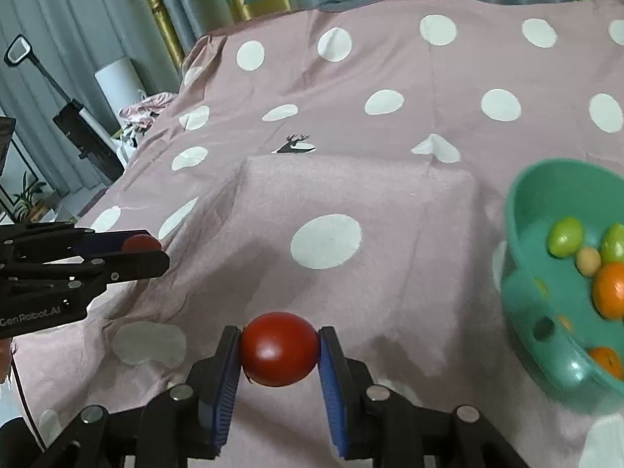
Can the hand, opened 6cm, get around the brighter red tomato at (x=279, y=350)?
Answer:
Yes
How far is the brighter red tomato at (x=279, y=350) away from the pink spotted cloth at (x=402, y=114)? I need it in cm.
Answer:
43.5
